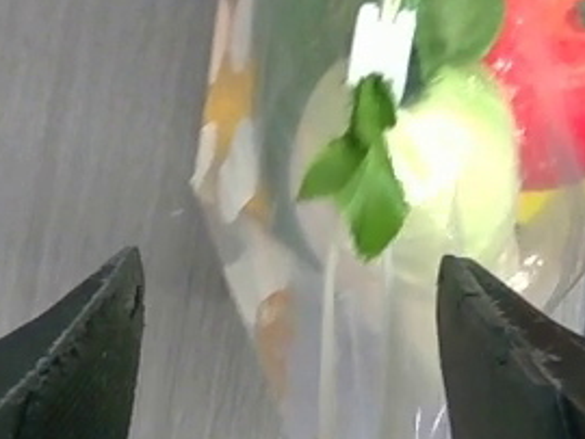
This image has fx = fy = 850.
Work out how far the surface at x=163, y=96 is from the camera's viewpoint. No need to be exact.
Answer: Around 36 cm.
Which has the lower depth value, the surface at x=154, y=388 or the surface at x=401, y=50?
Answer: The surface at x=401, y=50.
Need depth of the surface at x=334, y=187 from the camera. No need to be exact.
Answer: Around 13 cm.
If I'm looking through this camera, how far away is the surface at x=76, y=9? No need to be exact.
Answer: Around 36 cm.
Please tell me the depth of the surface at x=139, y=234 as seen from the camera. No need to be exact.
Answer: Around 36 cm.
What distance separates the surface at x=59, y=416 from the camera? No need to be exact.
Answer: Around 10 cm.
